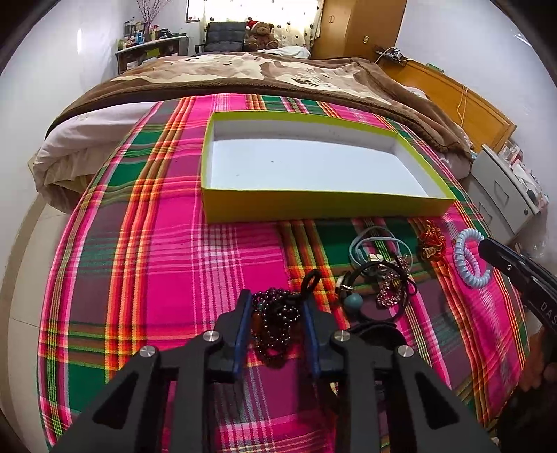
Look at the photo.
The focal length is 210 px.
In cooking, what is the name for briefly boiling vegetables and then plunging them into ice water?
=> Blanching
Estimate the true distance between pixel (226, 153) and the shallow yellow-green box near (313, 206). (in millimeters) A rough figure will do. Return JSON.
=> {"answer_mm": 118}
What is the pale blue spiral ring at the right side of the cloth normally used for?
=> It is normally used to tie back hair.
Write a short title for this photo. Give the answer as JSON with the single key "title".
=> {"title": "Small Accessories and a Box on a Plaid Cloth"}
Pixel (264, 419) closer than pixel (226, 153)? Return JSON.
=> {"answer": true}
How far is the red-gold ornament near (432, 240) to pixel (398, 106) (millimeters)? A rough figure will do. Return JSON.
=> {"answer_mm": 1097}
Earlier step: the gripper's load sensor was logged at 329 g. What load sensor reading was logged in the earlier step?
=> The load sensor reading was 329 g.
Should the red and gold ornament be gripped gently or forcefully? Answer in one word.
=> Gently
